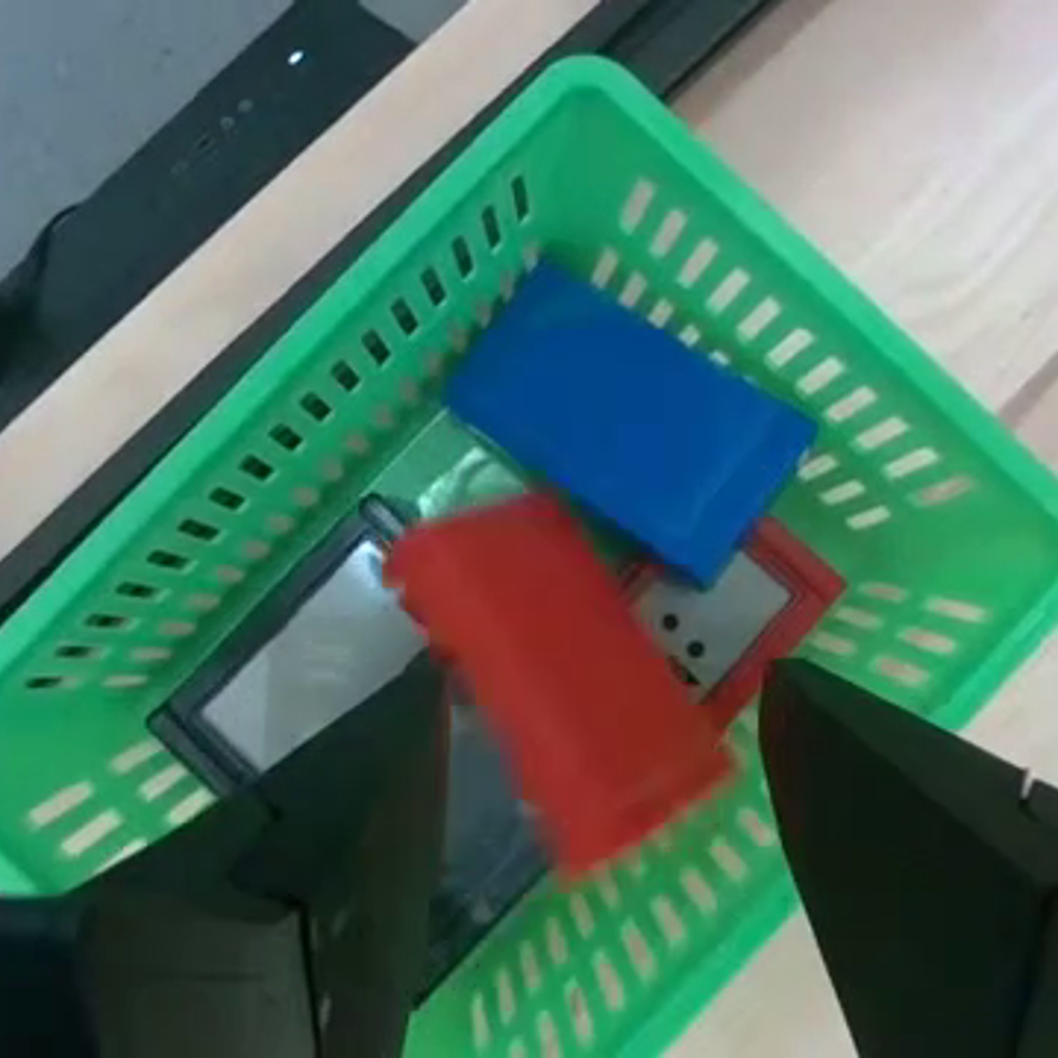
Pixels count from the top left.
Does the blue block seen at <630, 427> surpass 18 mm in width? Yes.
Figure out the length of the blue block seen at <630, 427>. 62 mm.
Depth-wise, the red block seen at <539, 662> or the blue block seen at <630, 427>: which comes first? The red block, by the look of it.
